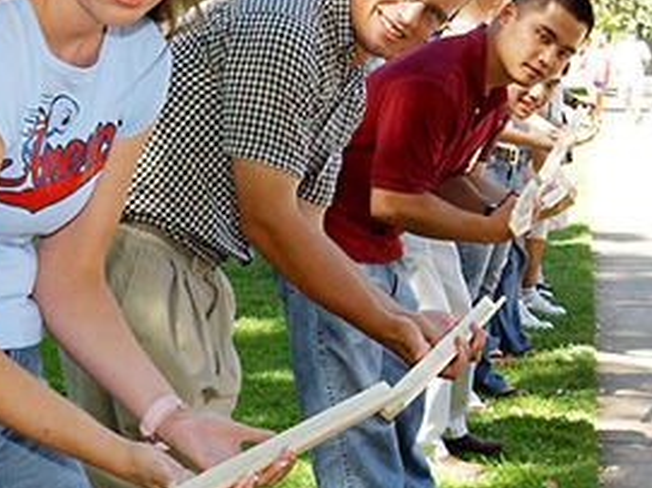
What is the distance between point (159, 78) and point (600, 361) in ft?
21.2

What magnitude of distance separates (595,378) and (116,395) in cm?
582

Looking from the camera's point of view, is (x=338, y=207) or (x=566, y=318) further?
(x=566, y=318)

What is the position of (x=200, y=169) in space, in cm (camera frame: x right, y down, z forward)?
(-28, -17, 417)

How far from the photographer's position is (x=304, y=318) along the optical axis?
5.12m

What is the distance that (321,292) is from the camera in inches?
171

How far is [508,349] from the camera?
9.36 metres

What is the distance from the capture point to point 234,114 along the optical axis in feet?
13.4

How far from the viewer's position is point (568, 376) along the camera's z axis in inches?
346

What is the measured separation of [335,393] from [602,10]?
3682 centimetres

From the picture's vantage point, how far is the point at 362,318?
4381mm

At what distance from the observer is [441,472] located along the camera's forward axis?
6894mm

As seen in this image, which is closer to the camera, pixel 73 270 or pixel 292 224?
pixel 73 270

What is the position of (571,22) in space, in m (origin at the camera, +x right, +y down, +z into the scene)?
(0.70, -0.64, 5.48)

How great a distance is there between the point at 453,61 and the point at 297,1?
123cm

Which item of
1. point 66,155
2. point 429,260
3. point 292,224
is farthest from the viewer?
point 429,260

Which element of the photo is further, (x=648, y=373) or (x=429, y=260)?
(x=648, y=373)

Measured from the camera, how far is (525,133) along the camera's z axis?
869 centimetres

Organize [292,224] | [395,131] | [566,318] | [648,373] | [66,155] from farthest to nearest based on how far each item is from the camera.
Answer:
[566,318] > [648,373] > [395,131] > [292,224] > [66,155]

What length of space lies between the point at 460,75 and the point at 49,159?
268 cm

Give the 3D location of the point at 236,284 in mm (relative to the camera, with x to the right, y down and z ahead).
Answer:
(-562, 258, 11748)

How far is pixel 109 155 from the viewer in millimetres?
3019

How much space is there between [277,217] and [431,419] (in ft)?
9.20
